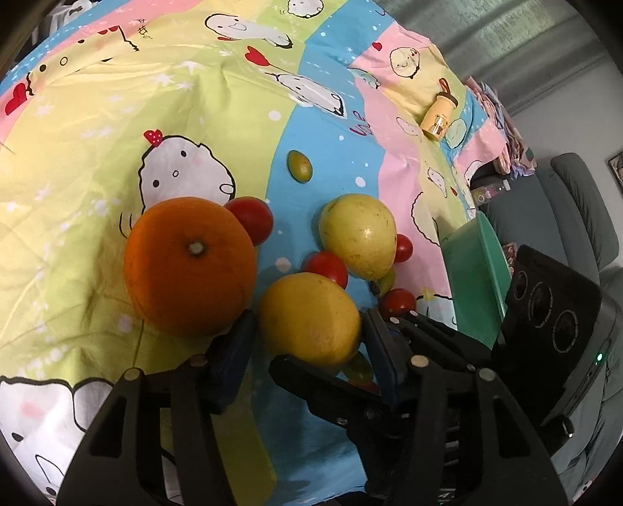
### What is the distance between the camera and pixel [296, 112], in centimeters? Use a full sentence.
Looking through the camera, pixel [296, 112] is about 19.6 centimeters away.

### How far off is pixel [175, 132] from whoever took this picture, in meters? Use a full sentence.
The range from the camera to pixel [175, 132] is 0.121 meters.

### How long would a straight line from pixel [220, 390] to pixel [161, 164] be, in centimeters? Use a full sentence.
Taking depth into account, pixel [220, 390] and pixel [161, 164] are 12.2 centimeters apart.

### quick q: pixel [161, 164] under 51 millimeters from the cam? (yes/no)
no

